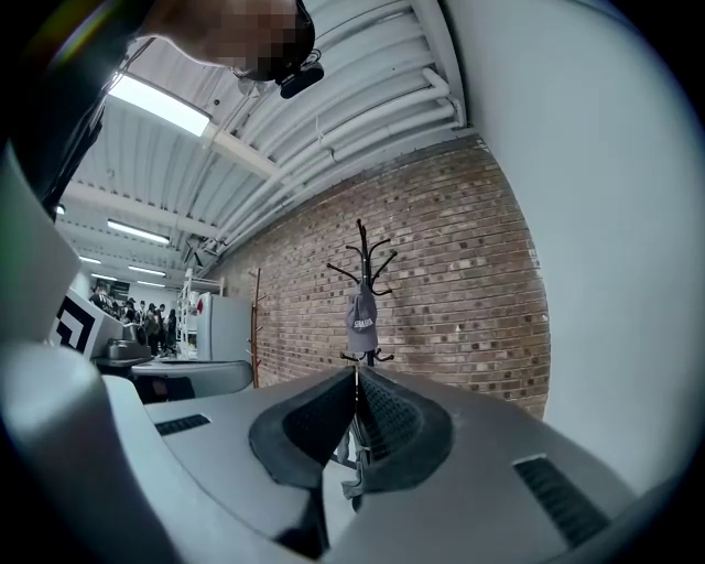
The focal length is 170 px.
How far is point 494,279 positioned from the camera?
769 millimetres

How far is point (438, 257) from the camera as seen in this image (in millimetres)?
954

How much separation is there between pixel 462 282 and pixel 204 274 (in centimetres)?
525.1

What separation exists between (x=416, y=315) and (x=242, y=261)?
2.708 metres

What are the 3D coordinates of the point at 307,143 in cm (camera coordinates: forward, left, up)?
(139.2, 48.9, 143.0)

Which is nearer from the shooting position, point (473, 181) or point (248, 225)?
point (473, 181)

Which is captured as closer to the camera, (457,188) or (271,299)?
(457,188)

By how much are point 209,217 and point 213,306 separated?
1.953 metres

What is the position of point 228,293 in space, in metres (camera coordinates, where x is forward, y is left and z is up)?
(2.550, 2.267, -0.212)

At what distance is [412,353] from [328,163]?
1.618 m

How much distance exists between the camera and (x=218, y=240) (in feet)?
7.548

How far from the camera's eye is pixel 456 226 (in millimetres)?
924

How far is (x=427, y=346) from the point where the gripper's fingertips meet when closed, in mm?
960

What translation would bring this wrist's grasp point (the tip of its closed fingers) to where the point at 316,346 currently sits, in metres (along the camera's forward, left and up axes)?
(1.209, 0.314, -0.489)

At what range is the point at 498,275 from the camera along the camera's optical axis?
0.758 meters

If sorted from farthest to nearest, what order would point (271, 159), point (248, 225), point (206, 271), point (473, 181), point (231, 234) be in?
point (206, 271) > point (231, 234) > point (248, 225) > point (271, 159) > point (473, 181)

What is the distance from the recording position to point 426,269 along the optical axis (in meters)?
0.982

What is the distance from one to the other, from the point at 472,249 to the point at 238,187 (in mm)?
2712

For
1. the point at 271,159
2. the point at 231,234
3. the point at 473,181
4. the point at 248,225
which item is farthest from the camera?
the point at 231,234

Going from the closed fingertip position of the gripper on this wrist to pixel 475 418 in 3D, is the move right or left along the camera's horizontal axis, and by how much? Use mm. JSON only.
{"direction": "right", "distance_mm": 54}

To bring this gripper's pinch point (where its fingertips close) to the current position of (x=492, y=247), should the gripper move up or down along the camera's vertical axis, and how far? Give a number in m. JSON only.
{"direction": "up", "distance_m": 0.254}

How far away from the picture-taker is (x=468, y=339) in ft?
2.585

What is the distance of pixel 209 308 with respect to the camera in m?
1.397

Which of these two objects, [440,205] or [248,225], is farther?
[248,225]

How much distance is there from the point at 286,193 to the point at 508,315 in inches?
83.47

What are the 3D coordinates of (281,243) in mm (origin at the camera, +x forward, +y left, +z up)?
(1864, 881, 452)

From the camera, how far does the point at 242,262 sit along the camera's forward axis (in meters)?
2.408
